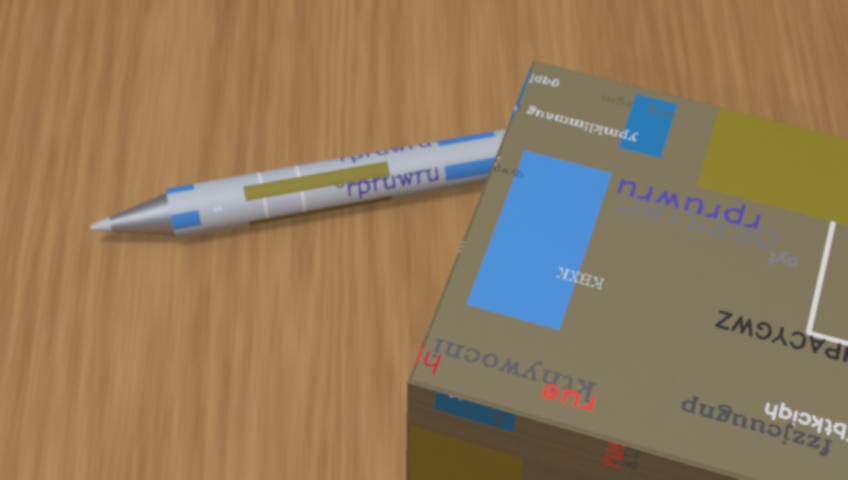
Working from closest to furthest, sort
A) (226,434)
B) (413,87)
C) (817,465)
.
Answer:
(817,465) < (226,434) < (413,87)

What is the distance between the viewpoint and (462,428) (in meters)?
0.35

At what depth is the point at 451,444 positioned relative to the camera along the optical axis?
0.36 m

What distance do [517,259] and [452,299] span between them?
0.73 inches

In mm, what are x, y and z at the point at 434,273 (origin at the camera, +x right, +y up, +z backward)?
(3, -9, -435)

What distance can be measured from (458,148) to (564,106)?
57 mm

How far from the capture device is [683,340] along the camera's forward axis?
0.35 meters

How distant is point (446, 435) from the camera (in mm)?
359

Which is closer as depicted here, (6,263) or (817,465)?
(817,465)

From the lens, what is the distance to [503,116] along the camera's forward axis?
0.47 metres

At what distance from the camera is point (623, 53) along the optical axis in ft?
1.59

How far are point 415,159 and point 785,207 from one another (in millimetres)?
109

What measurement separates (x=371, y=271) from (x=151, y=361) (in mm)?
63

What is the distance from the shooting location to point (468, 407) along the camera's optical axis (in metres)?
0.35

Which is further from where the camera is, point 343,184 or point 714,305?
point 343,184

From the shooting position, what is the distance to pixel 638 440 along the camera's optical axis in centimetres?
33.8

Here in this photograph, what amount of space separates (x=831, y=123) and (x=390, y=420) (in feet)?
0.53

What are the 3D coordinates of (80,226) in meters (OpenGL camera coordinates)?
(-0.094, 0.004, -0.443)

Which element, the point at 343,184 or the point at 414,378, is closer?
the point at 414,378

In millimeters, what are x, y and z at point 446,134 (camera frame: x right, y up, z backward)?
(6, 30, -464)

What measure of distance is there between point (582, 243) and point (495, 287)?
24 mm

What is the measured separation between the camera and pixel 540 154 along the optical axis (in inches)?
15.10

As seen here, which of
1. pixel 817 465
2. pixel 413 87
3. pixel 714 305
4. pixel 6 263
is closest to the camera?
pixel 817 465
